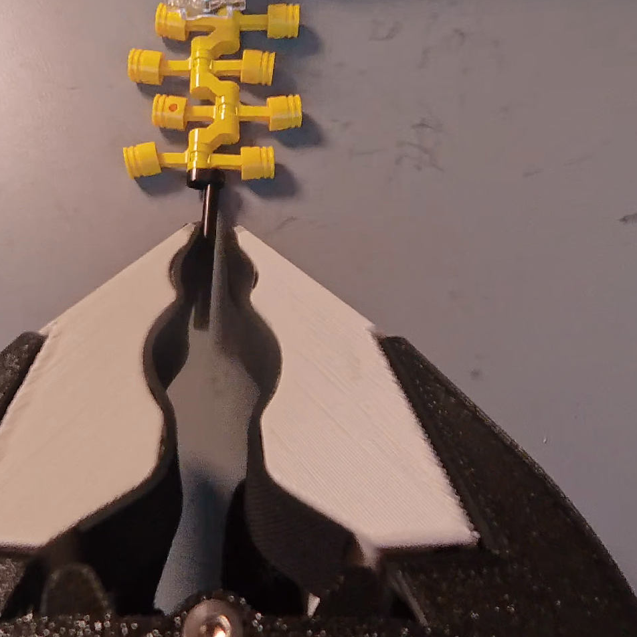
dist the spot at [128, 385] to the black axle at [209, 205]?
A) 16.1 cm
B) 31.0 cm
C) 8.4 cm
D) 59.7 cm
C) 8.4 cm
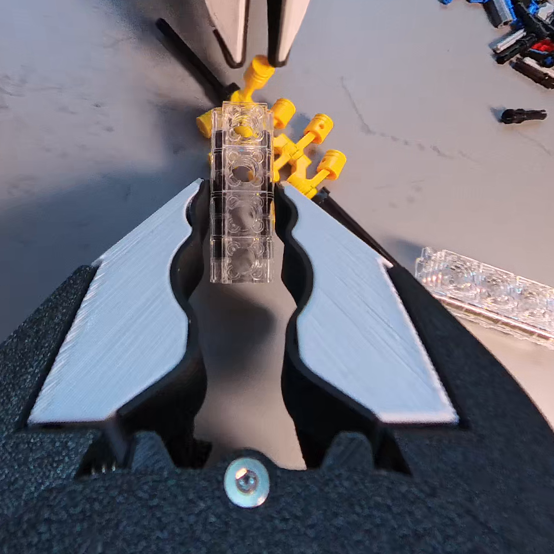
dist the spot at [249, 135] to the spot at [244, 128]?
0.3 cm.
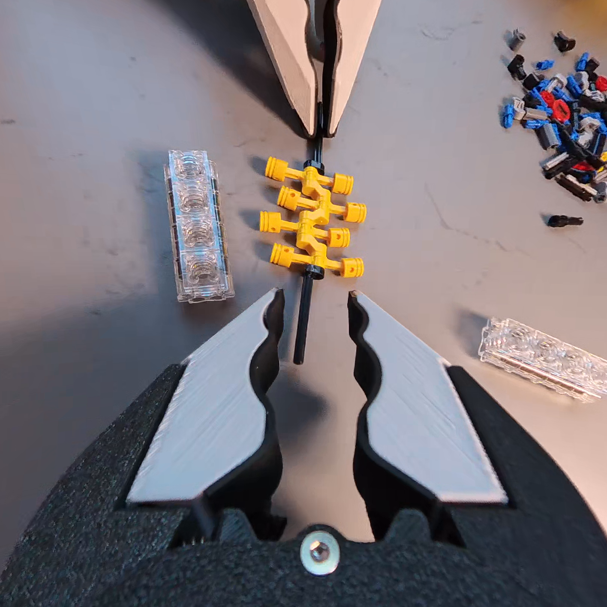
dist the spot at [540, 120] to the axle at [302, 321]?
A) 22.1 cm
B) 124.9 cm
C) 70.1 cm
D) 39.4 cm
A) 22.1 cm
